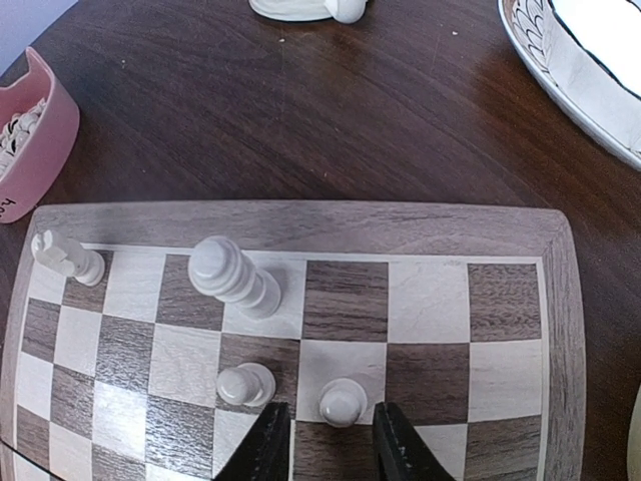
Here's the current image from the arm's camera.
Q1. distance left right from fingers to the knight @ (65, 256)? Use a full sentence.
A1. The left/right gap between the gripper fingers and the knight @ (65, 256) measures 0.107m to the left.

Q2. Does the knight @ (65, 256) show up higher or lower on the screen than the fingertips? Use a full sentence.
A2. In the picture, the knight @ (65, 256) appears higher than the fingertips.

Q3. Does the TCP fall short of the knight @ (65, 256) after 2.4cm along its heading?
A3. yep

